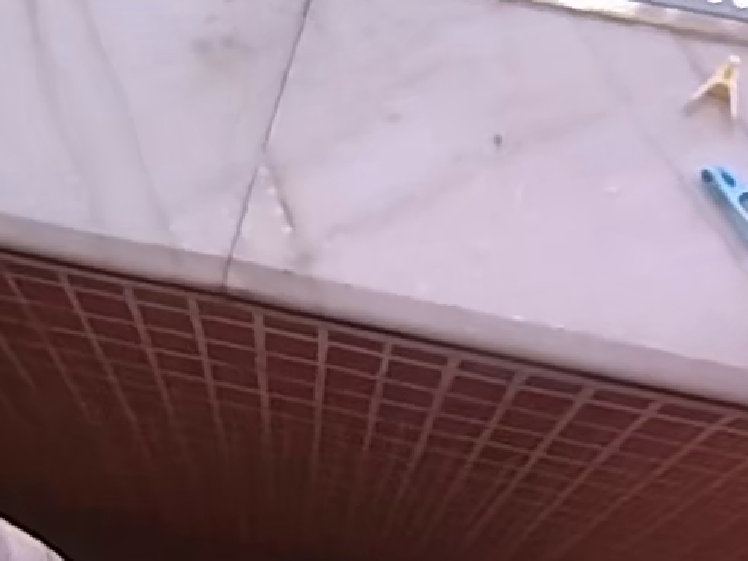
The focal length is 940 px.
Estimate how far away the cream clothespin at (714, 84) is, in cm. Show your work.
Edges: (733, 54), (733, 120)
Actual size: about 4.7 cm
Size in the image = 120 - 54 = 66 px
Distance = focal length * actual size / size in the image = 940 * 4.7 / 66 = 66.9 cm
